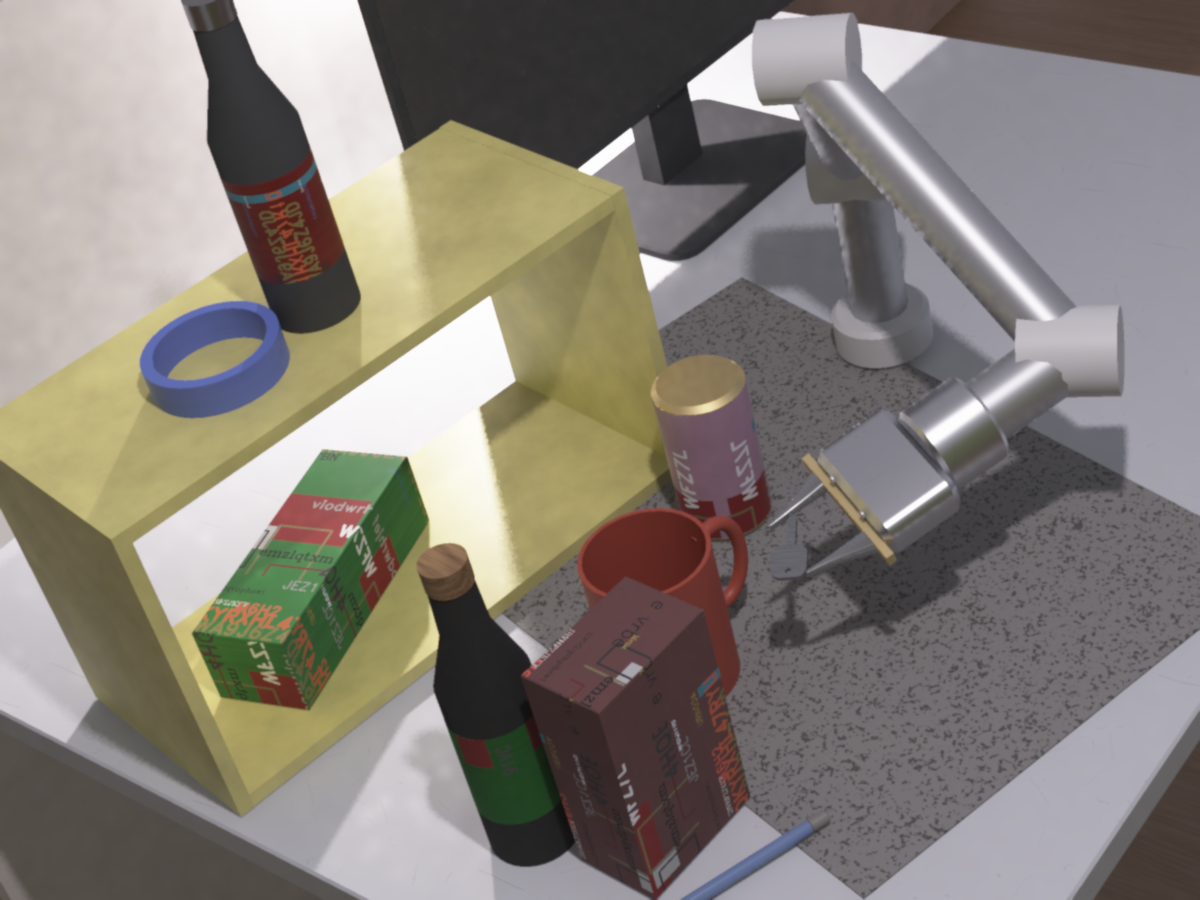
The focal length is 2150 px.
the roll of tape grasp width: 0.1 m.
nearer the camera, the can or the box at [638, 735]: The box.
